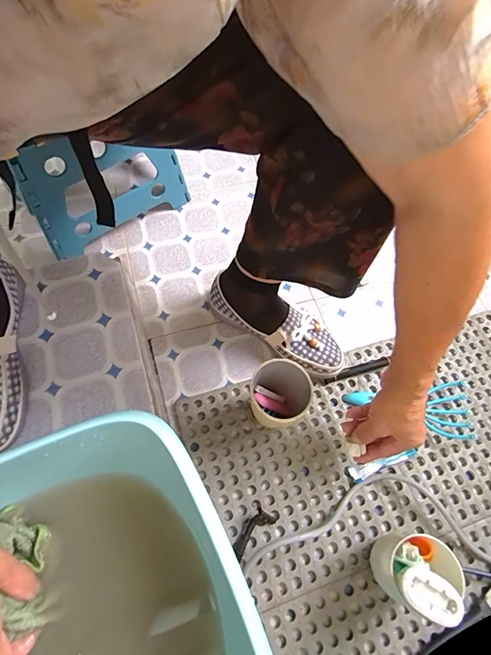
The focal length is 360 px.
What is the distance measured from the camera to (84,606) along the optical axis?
0.34 m

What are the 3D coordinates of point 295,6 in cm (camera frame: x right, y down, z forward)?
(2.0, -13.0, 14.5)

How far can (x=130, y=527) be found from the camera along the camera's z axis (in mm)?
368

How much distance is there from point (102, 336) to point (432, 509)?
1.699 feet

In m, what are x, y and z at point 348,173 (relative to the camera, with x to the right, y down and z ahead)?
(0.084, -0.125, 0.291)

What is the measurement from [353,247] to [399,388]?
161mm

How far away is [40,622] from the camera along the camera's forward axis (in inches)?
12.81

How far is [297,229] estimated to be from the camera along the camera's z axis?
375 millimetres

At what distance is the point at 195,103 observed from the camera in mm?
312

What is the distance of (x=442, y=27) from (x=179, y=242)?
573mm

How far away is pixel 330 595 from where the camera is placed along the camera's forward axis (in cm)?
45.5

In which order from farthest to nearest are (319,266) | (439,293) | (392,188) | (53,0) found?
(319,266), (439,293), (392,188), (53,0)

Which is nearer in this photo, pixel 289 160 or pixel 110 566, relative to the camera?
pixel 289 160

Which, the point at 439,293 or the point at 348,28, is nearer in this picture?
the point at 348,28

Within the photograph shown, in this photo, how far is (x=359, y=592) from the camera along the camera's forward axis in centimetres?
45.7

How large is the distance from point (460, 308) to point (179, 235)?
1.741ft

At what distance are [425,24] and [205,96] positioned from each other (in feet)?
0.66

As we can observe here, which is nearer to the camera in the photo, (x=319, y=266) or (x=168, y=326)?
(x=319, y=266)

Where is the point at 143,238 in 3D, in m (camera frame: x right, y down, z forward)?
(-0.196, -0.170, 0.682)

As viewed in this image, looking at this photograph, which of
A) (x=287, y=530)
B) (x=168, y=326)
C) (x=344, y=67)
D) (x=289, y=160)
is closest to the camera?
(x=344, y=67)

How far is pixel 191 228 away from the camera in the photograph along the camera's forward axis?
27.46 inches

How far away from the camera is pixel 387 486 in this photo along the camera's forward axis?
51.3 centimetres

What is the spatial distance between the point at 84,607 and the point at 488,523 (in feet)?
1.70
